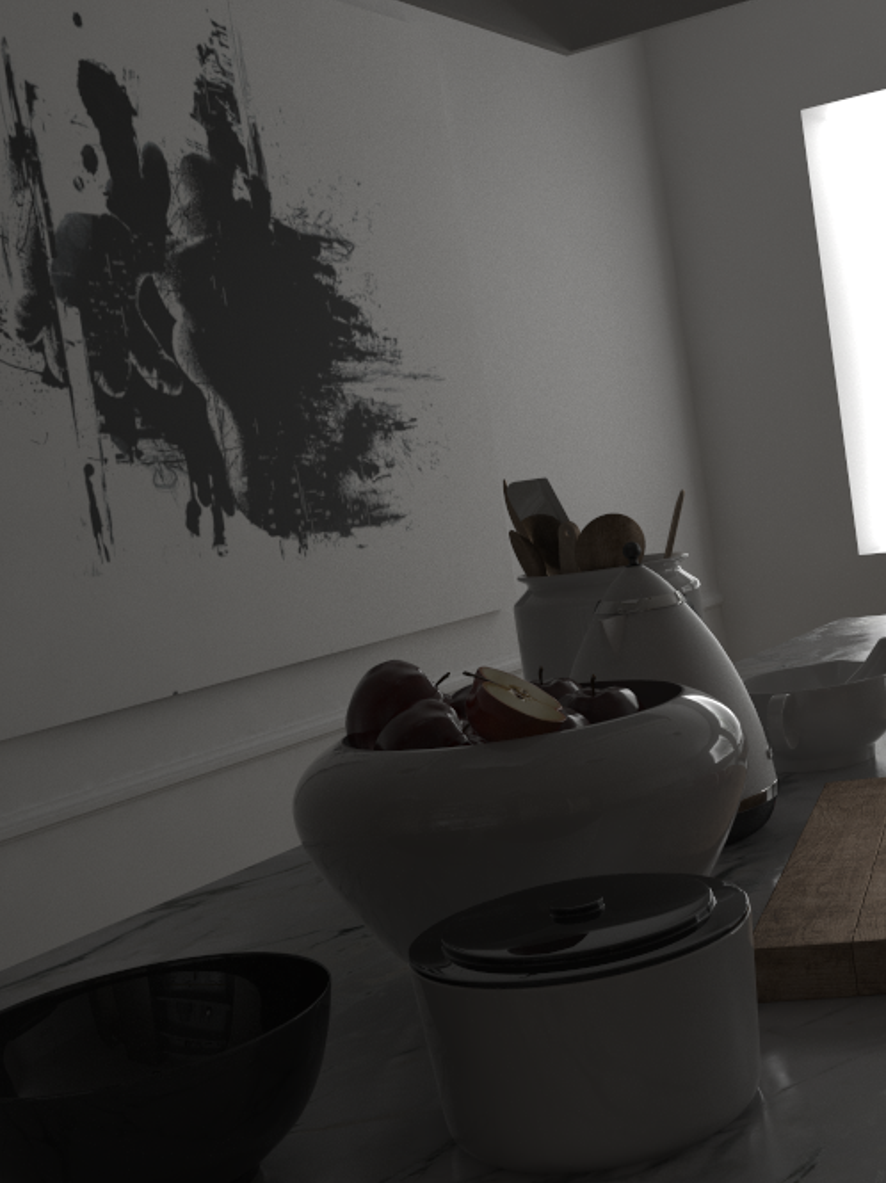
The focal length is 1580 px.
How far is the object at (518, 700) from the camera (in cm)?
87.9
